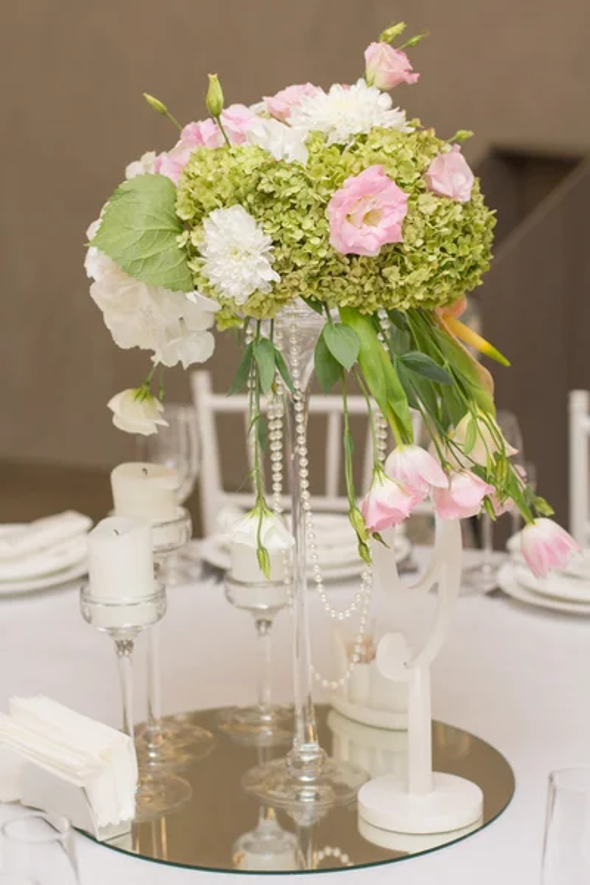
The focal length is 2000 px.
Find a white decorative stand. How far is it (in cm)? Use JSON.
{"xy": [397, 664], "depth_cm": 184.2}
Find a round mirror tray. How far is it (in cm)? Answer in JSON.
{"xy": [276, 834], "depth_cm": 179.2}
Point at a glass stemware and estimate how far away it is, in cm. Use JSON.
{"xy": [304, 754], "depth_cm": 190.9}
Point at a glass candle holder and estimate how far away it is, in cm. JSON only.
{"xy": [157, 726], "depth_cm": 197.9}
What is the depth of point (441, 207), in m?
1.71
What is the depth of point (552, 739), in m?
1.99
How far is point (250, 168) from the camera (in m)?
1.71
